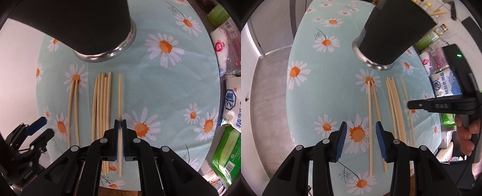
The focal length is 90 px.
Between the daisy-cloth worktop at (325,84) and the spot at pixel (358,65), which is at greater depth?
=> spot at pixel (358,65)
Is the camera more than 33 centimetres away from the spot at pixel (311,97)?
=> nope
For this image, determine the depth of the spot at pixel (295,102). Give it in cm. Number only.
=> 12.4
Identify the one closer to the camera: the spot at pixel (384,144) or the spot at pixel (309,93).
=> spot at pixel (384,144)
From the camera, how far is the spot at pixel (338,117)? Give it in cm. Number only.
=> 14.5
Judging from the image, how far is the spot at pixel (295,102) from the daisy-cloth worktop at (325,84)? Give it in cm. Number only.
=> 6.0
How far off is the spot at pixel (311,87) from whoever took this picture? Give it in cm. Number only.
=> 13.9
